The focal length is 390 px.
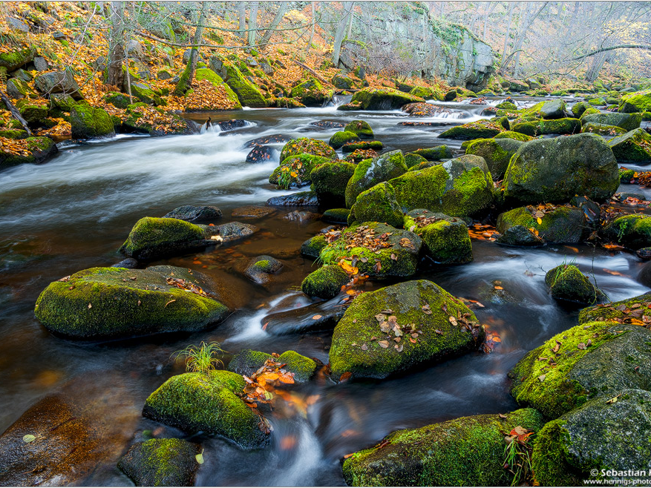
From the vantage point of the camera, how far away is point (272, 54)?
29744 millimetres

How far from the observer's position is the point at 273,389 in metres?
4.02

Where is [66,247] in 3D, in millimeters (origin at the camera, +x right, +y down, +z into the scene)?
(-5047, 64, 7522)

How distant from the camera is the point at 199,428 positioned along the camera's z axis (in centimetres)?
344

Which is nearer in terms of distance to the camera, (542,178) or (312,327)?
(312,327)

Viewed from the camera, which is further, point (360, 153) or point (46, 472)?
point (360, 153)

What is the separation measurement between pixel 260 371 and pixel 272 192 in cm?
710

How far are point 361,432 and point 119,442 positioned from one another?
2.14 metres

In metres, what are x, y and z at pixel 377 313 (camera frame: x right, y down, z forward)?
(0.59, 0.79, 4.45)

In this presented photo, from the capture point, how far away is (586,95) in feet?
108

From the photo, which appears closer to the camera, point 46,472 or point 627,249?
point 46,472

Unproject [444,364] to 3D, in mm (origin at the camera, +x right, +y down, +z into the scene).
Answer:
(1322, 1344, 4361)

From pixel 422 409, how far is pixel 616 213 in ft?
21.3

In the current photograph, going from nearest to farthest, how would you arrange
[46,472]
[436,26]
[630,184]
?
[46,472]
[630,184]
[436,26]

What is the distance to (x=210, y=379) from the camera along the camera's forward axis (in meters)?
3.67

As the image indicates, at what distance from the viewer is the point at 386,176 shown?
855cm

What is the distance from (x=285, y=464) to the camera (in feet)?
11.0

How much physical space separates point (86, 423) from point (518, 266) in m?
6.35

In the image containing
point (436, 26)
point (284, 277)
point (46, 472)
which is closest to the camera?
point (46, 472)

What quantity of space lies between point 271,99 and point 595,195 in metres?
20.6

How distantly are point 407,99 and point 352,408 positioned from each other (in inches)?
954

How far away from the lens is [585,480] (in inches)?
96.3

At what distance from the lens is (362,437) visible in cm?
359
